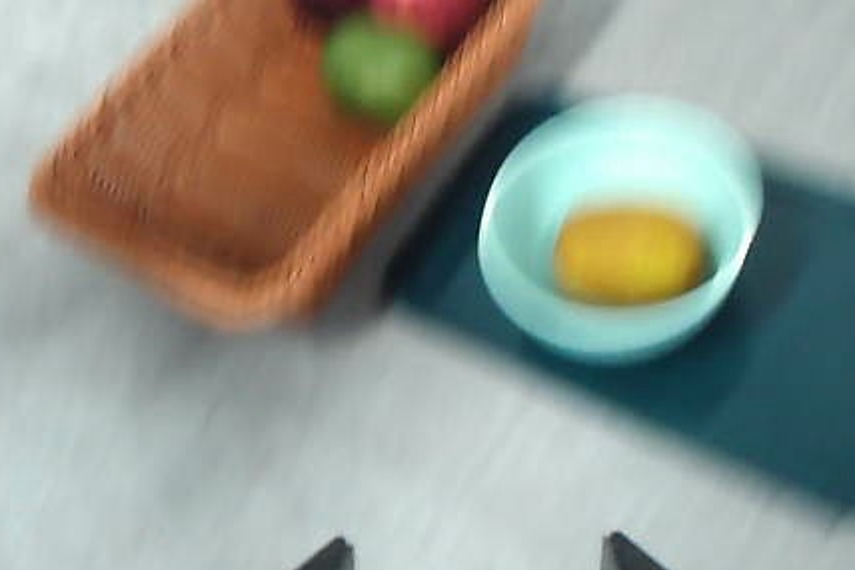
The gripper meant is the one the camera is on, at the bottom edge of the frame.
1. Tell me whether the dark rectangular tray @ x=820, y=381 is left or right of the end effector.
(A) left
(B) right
B
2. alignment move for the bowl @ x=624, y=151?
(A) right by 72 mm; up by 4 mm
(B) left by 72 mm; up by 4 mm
A
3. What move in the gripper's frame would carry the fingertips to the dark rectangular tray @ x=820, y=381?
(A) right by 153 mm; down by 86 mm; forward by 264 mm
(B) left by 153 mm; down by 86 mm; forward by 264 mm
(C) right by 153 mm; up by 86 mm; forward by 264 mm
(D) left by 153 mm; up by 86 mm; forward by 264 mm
A
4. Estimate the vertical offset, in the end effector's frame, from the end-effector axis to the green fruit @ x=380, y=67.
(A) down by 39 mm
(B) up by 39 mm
B
